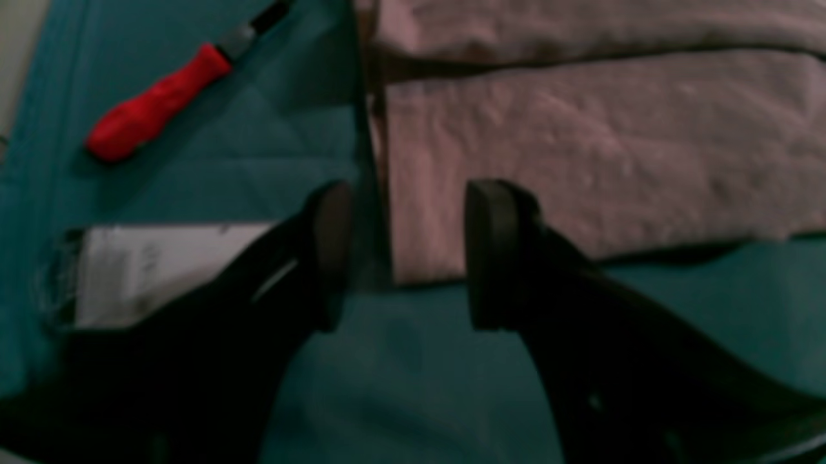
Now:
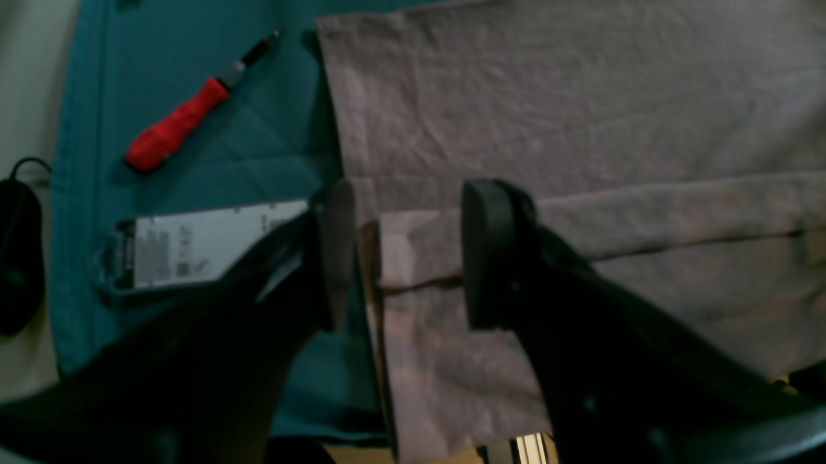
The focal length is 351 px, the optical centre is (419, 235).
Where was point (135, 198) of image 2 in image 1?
[96, 196]
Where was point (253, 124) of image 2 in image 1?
[258, 110]
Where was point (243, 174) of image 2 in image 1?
[238, 177]
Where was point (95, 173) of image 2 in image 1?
[53, 160]
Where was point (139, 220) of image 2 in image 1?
[93, 231]
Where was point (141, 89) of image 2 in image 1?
[121, 55]
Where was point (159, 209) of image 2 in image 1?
[124, 214]
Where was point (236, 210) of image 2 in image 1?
[222, 229]
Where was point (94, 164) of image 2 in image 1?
[54, 148]
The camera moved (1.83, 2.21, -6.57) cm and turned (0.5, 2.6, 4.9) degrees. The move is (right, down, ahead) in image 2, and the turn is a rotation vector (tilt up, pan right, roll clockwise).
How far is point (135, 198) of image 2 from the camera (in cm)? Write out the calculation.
Match in image 1: (96, 196)
Lens distortion: small
Without the rotation = (96, 196) rotated by (-0.5, -2.6, -4.9) degrees = (63, 227)
Parallax in x = 63 - 135 = -72 px
Pixels from centre = 63 - 419 = -356 px
Depth = (focal length × move right - pixels from centre × move ahead) / parallax = (351 × 1.83 - (-356) × (-6.57)) / (-72) = (642.33 - 2338.92) / (-72) = -1696.59 / (-72) = 23.6 cm
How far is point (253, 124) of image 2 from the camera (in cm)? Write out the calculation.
Match in image 1: (258, 110)
Lens distortion: small
Without the rotation = (258, 110) rotated by (-0.5, -2.6, -4.9) degrees = (229, 126)
Parallax in x = 229 - 253 = -24 px
Pixels from centre = 229 - 419 = -190 px
Depth = (focal length × move right - pixels from centre × move ahead) / parallax = (351 × 1.83 - (-190) × (-6.57)) / (-24) = (642.33 - 1248.3) / (-24) = -605.97 / (-24) = 25.2 cm
